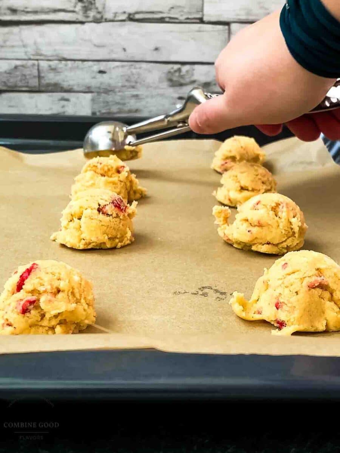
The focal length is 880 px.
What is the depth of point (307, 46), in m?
0.400
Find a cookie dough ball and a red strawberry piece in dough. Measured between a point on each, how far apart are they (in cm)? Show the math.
Cookie dough ball: pixel (263, 224), depth ≈ 51.7 cm
Red strawberry piece in dough: pixel (25, 276), depth ≈ 42.5 cm
Gap in the image plane ≈ 12.7 cm
Depth gap = 51.7 - 42.5 = 9.2 cm
Total distance = √(gap in the image plane² + depth gap²) = √(12.7² + 9.2²) = 15.7 cm
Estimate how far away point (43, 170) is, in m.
0.651
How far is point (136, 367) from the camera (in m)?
0.356
